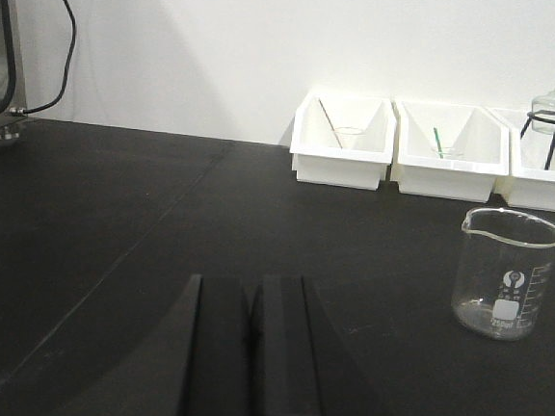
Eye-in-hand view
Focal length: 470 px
Operator: From where this photo was taken, how far away is the spot at (455, 377)?
Robot: Around 38.4 centimetres
Operator: What's the range from the camera to the spot at (6, 31)?
Robot: Around 79.8 centimetres
Operator: Does the camera see the spot at (336, 387) at a greater distance than the spot at (295, 52)?
Robot: No
Operator: The spot at (241, 124) is how far from the spot at (336, 387)?
Robot: Around 90.3 centimetres
